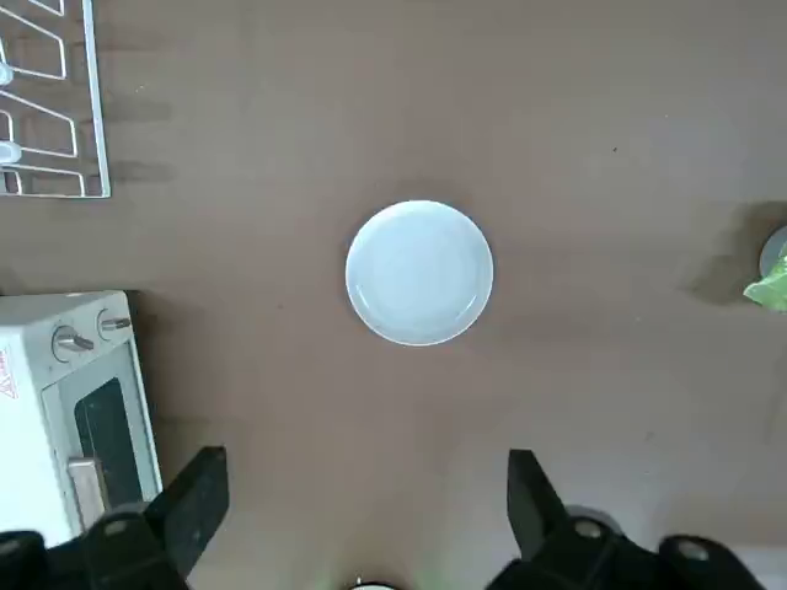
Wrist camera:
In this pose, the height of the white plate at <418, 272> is 1.6 cm.
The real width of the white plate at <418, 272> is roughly 18.3 cm.
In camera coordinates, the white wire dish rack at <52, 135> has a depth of 57.9 cm.
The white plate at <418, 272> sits 60.6 cm from the camera.
